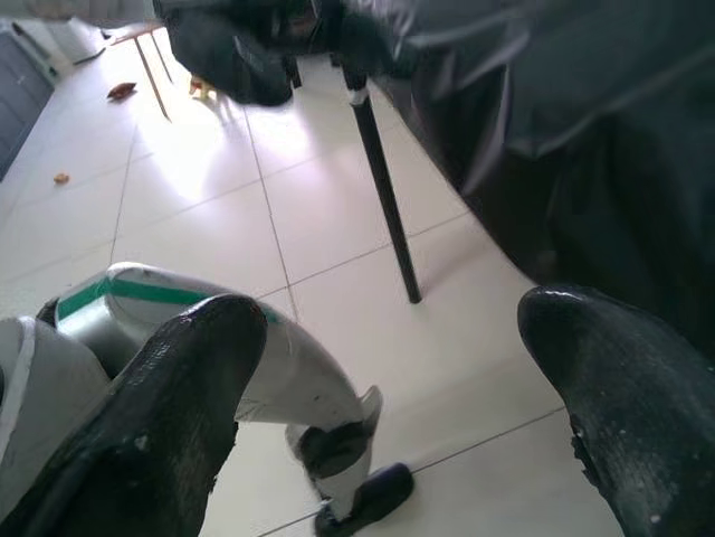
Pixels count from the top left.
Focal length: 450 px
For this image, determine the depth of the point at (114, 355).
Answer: 10.1 inches
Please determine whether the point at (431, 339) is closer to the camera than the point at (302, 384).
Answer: No
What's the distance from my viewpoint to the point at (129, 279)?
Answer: 10.7 inches
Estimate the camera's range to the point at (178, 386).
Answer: 2.6 inches
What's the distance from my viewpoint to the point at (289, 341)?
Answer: 14.1 inches
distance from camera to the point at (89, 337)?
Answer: 9.8 inches
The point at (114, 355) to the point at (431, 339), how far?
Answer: 30.4 inches
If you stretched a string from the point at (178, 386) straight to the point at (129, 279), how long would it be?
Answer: 9.2 inches
